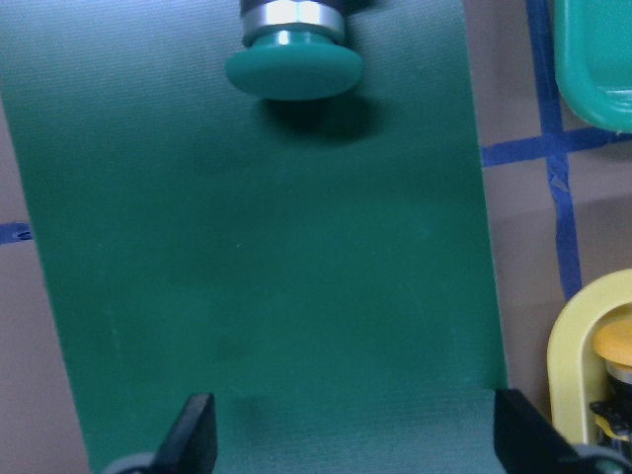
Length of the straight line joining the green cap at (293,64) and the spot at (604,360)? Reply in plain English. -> Around 19.3 cm.
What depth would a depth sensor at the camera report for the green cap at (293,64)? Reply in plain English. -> 12.4 cm or so.
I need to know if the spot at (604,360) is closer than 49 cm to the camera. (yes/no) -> Yes.
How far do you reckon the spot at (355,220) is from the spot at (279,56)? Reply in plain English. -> Close to 5.5 cm.
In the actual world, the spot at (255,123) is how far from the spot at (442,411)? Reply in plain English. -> About 11.4 cm apart.
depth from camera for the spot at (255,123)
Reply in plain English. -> 14.6 cm.
